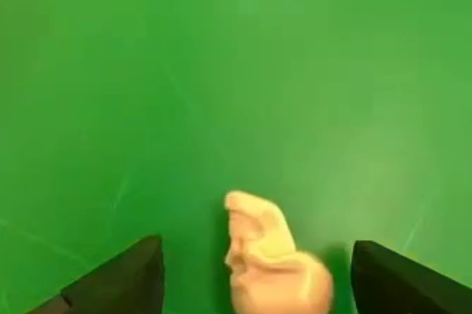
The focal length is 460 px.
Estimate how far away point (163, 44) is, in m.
0.124
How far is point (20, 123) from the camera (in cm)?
11.7
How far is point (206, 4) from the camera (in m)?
0.128
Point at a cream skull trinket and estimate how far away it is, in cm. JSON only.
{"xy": [272, 277], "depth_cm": 9.8}
